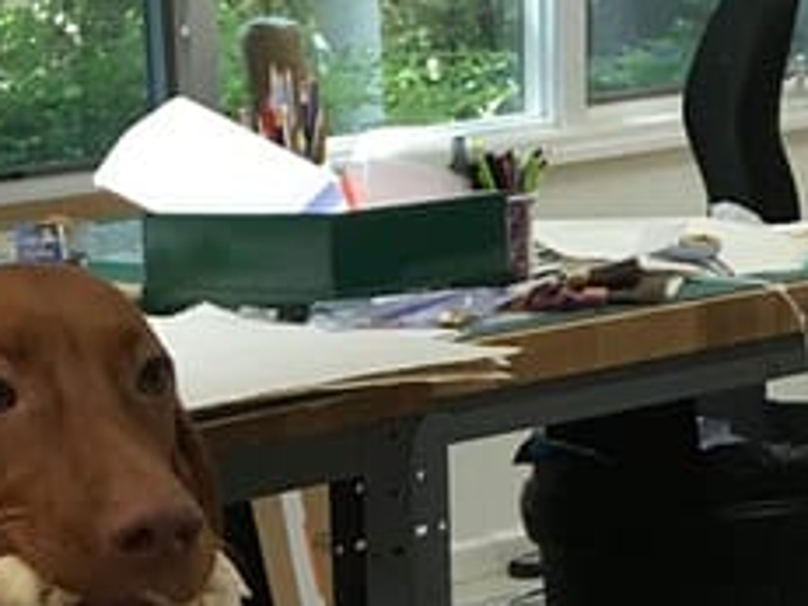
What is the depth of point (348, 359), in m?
1.788
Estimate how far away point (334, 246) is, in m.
2.199
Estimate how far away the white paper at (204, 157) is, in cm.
232.6
